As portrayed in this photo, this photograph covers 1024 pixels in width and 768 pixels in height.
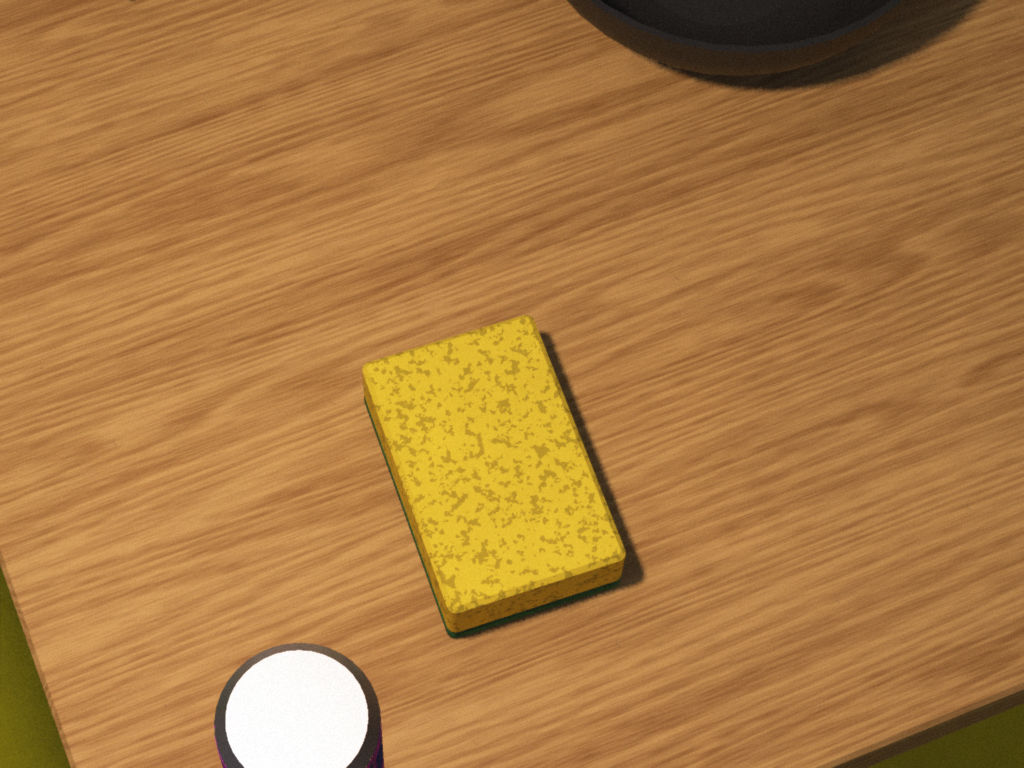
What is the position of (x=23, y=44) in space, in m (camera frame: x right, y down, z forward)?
(-0.208, -0.145, 1.018)

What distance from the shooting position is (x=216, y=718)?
76.0 cm

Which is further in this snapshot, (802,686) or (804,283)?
(804,283)

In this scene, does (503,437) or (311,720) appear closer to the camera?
(311,720)

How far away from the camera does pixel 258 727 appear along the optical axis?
756mm

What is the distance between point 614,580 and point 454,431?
8.4 cm

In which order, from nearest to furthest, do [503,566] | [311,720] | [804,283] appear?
[311,720] < [503,566] < [804,283]

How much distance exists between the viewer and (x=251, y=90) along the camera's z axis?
1011 millimetres

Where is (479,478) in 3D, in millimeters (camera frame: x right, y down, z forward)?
(-12, 36, 905)

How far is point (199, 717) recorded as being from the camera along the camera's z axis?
35.24 inches

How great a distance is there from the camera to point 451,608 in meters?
0.884

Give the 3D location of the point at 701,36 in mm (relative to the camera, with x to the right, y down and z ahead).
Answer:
(81, -149, 1022)

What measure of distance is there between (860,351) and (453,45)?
219 mm

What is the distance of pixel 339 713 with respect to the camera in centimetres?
75.9

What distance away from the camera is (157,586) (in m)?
0.917

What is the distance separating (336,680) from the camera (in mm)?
763

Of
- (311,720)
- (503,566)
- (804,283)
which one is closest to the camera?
(311,720)

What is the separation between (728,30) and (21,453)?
0.348 meters

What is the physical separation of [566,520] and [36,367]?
22.5cm

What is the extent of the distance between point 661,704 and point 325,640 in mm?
130

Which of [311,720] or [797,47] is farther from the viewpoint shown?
[797,47]

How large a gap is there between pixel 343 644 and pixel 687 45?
27.1cm

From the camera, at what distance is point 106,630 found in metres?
0.908
